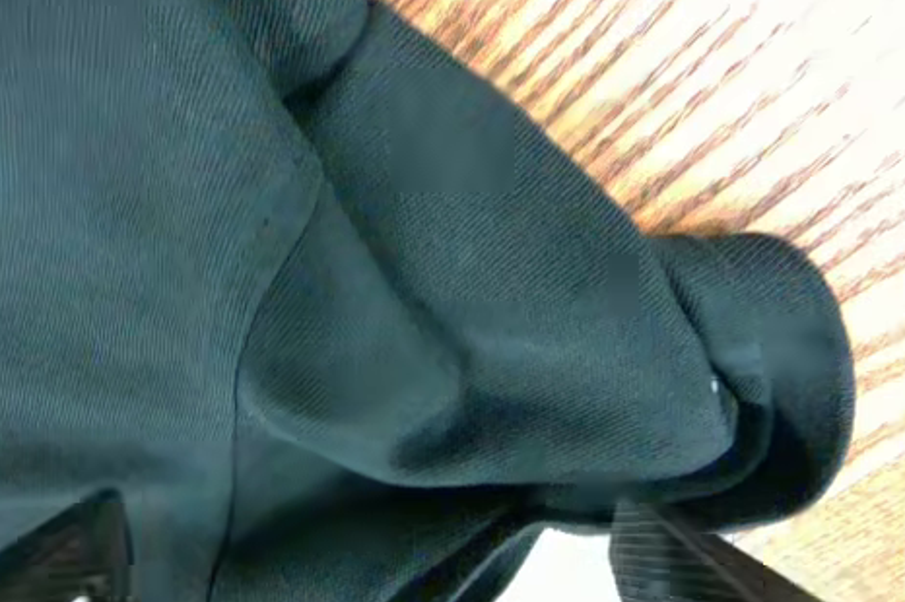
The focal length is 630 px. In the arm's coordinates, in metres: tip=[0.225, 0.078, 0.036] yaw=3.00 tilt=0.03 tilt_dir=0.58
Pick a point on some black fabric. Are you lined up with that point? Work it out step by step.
Black fabric: pixel (507, 333)
Spot straight below the gripper: (388, 383)
Gap right in the image: about 0.024 m
Gap up in the image: about 0.010 m
Image right, in the arm's axes = (cos(yaw), sin(yaw)) = (cos(3.00), sin(3.00)) = (-0.990, 0.141)
Image up, in the arm's axes = (-sin(yaw), cos(yaw)) = (-0.141, -0.990)
Move = gap right * image right + gap up * image up = 0.024 * (-0.990, 0.141) + 0.010 * (-0.141, -0.990) = (-0.025, -0.007) m
Goal = tip + move = (0.225, 0.078) + (-0.025, -0.007) = (0.200, 0.071) m
Length of the move = sqrt((-0.025)^2 + (-0.007)^2) = 0.026 m
Lined up (within 0.02 m)? 0.026 >= 0.02, so no
